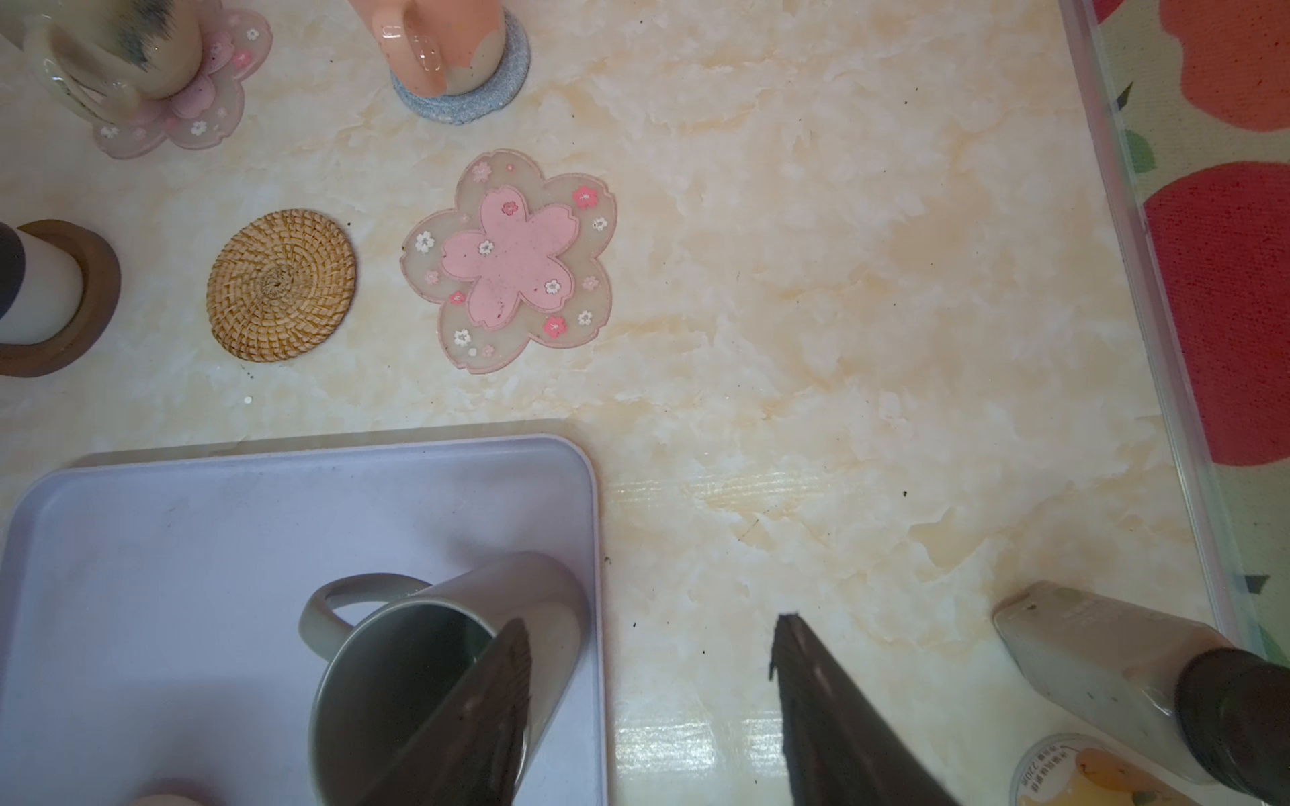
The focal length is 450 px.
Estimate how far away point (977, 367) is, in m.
0.283
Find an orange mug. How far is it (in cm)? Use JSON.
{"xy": [432, 49], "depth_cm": 27.6}
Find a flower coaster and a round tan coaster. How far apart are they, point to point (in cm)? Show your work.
Flower coaster: at (512, 269), depth: about 31.3 cm
Round tan coaster: at (281, 284), depth: about 32.0 cm
Difference across the image: about 16.7 cm
Depth difference = 32.0 - 31.3 = 0.7 cm
Distance = sqrt(difference across the image^2 + depth difference^2) = sqrt(16.7^2 + 0.7^2) = 16.7 cm
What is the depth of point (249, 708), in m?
0.269
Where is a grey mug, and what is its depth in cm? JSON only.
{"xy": [418, 649], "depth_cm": 21.4}
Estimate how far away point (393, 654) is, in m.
0.194
